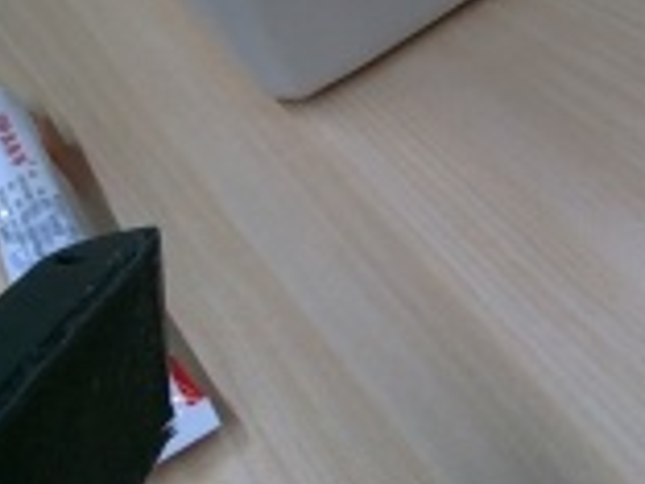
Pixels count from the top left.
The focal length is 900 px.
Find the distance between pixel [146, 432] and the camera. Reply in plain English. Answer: 93mm from the camera.
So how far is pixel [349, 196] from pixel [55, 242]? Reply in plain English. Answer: About 70mm, straight-line.
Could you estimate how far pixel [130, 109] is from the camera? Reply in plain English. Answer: About 269mm.
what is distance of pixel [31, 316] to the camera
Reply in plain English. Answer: The depth is 81mm.
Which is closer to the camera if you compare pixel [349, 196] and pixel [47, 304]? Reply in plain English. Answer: Pixel [47, 304].
